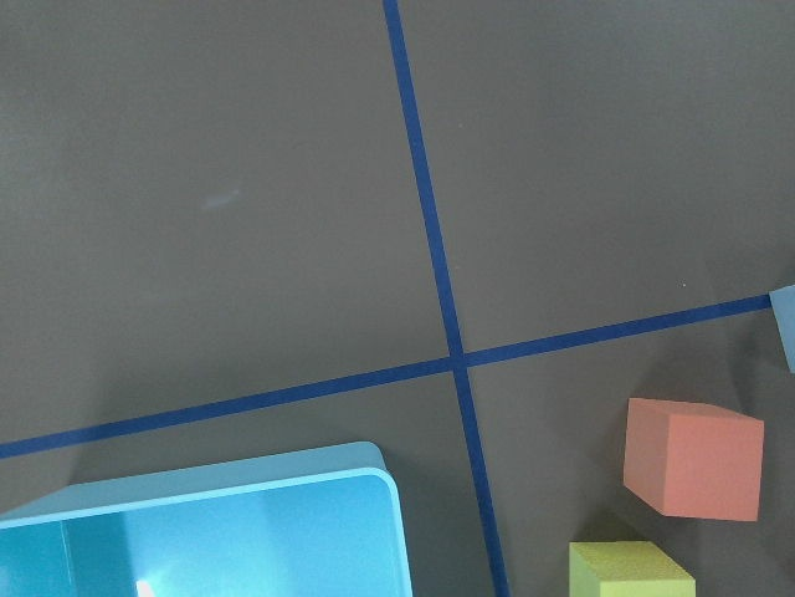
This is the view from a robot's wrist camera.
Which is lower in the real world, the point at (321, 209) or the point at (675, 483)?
point at (321, 209)
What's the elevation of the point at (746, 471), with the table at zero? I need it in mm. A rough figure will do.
68
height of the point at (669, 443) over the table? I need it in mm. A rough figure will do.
61
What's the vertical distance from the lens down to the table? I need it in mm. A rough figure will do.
406
